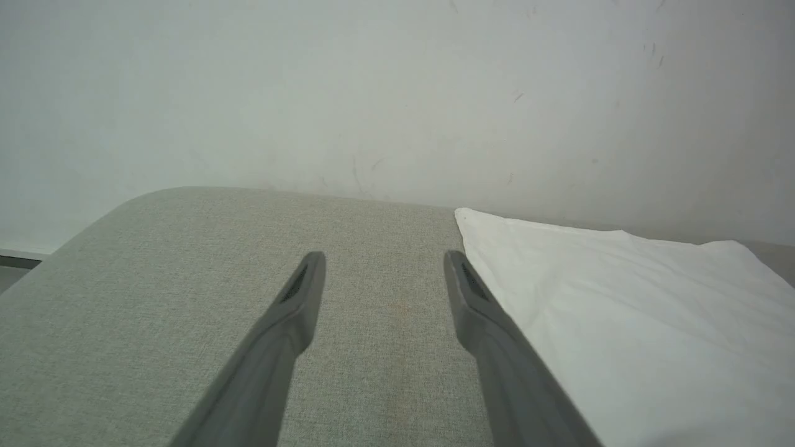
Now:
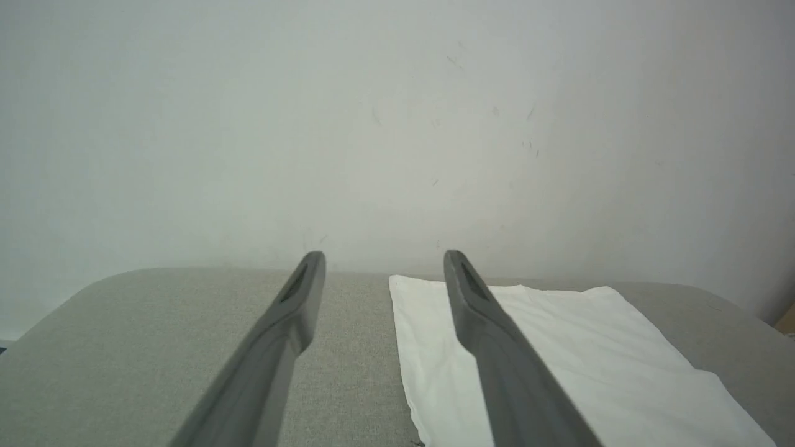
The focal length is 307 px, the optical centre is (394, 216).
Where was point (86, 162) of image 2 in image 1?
[120, 69]
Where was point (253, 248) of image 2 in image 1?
[299, 173]
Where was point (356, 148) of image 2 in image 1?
[421, 49]
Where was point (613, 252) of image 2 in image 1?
[725, 203]
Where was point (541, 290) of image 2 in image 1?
[648, 239]
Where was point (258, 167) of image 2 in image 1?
[304, 75]
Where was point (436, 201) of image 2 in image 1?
[514, 124]
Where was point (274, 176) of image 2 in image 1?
[321, 85]
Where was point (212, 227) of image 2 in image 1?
[256, 147]
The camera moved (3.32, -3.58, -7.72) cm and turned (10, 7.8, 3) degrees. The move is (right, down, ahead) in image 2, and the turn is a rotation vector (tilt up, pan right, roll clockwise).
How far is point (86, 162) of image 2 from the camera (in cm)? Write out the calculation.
In image 1: (120, 69)
Lens distortion: too large to triangulate
Depth by eye ~ 49.8 cm
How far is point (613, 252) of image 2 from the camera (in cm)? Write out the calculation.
In image 1: (725, 203)
Lens distortion: too large to triangulate
Depth by eye ~ 66.7 cm
